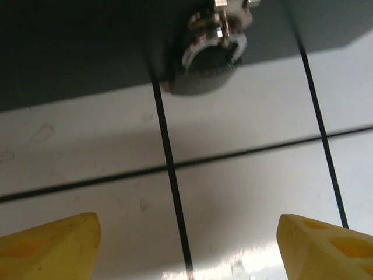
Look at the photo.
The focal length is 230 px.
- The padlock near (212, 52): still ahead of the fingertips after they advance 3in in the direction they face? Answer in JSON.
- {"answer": false}
